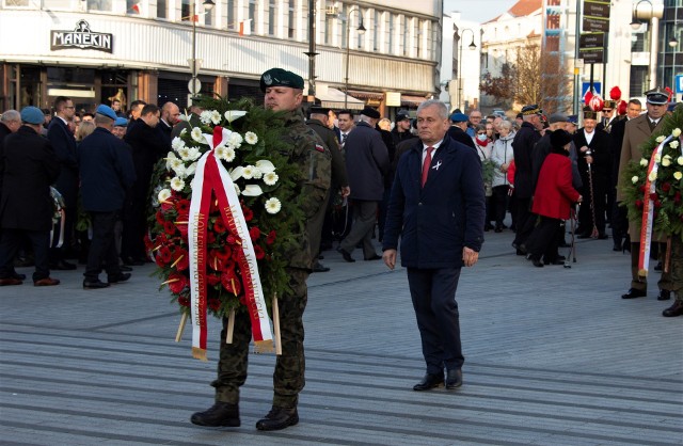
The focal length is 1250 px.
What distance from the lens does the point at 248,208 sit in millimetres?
6914

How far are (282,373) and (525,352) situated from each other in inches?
132

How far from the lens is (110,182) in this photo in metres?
14.0

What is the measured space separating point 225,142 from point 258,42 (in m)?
48.2

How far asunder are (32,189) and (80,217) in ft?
5.46

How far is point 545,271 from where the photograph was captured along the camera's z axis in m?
16.0

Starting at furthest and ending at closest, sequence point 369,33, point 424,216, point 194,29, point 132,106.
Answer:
point 369,33, point 194,29, point 132,106, point 424,216

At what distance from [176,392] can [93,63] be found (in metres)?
39.9

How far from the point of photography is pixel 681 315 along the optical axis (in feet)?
39.8

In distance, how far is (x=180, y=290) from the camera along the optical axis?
7.09 meters

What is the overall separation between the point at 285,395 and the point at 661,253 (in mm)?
6730

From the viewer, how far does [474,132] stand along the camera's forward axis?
24.2 meters

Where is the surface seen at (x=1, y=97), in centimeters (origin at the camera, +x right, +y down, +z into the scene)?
(-1248, -460, 4597)

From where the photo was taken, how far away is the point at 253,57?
54.2 meters

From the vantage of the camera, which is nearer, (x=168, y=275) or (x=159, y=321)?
(x=168, y=275)

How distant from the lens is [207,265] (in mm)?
6941

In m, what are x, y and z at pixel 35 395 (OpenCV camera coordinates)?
(-1.96, 1.10, 8.01)

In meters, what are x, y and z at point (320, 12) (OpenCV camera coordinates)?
(-0.99, -9.98, 59.31)

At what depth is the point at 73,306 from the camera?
12.4 m

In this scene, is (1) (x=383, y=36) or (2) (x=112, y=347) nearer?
(2) (x=112, y=347)

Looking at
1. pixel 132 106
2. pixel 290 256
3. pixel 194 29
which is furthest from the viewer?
pixel 194 29

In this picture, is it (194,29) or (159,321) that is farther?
(194,29)

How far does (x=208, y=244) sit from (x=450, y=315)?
7.11ft
